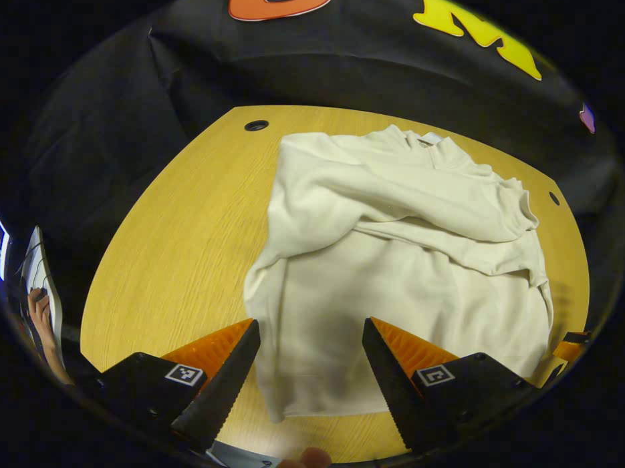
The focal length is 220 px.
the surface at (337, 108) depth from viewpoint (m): 0.42
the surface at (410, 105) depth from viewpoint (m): 0.36
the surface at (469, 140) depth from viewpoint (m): 0.37
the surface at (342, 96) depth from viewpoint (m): 0.39
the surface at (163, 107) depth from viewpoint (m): 0.46
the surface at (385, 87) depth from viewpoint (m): 0.34
